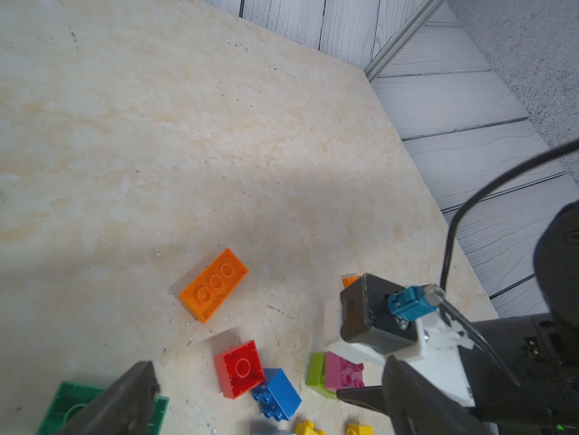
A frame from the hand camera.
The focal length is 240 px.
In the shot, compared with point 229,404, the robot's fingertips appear higher.
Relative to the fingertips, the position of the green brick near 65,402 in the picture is lower.
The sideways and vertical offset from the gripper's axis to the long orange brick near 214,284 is 2 inches left and 2 inches down.
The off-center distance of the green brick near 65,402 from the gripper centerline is 5 inches left.
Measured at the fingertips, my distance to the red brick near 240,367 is 5 inches.
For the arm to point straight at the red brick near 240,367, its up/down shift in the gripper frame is 4 inches down.
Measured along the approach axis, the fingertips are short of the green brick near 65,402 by 1 inch.
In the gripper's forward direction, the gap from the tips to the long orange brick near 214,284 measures 5 inches.
